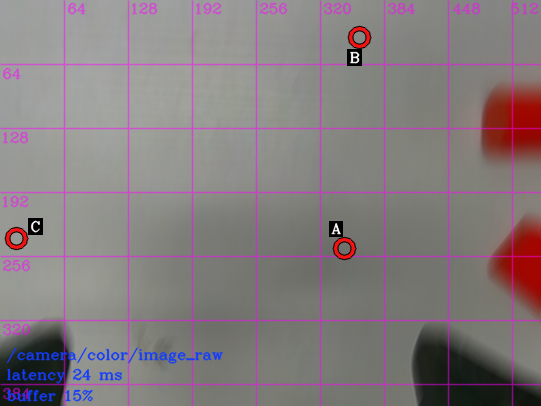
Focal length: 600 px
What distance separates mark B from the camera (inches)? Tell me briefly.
Somewhere near 10.0 in.
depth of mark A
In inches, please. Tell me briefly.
The camera is 10.1 in from mark A.
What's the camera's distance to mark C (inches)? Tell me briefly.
I'd say 9.7 in.
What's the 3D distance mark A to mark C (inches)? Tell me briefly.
Roughly 5.5 in.
